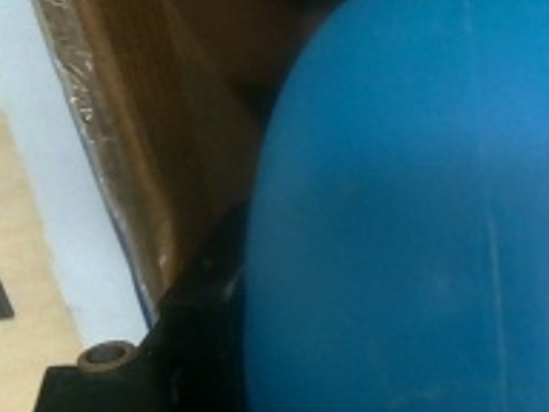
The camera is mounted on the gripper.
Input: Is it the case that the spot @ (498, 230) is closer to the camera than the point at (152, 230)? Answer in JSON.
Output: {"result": true}
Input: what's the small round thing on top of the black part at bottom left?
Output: It's a metal ring with a dark center, like a bushing or a fastener.
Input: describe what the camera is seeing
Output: A blurry close-up with a smooth, rounded blue surface filling the right side, a black part with a metal ring at the lower left, and brown, white and beige surfaces behind.
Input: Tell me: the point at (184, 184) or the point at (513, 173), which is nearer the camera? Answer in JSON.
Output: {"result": "point at (513, 173)"}
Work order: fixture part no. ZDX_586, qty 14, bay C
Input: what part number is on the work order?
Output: ZDX_586
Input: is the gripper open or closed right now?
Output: Can't tell from this view
